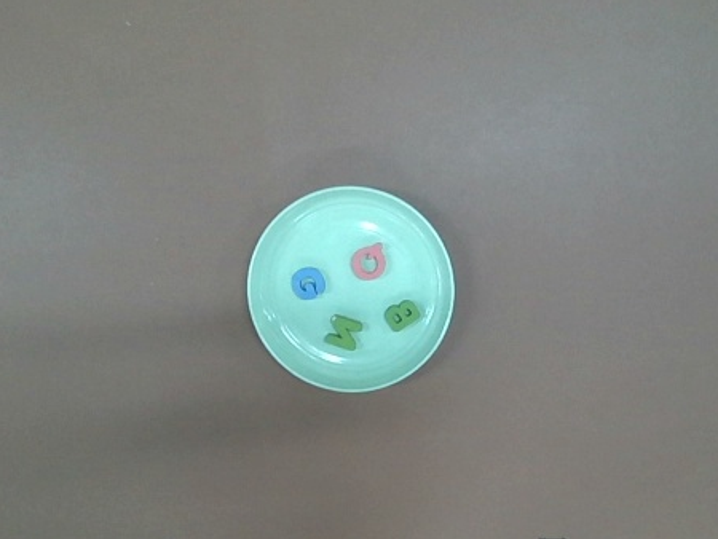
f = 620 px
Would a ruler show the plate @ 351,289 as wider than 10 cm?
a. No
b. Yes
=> b. Yes
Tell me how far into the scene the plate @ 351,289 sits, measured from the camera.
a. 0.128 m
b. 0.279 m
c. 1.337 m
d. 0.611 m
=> d. 0.611 m
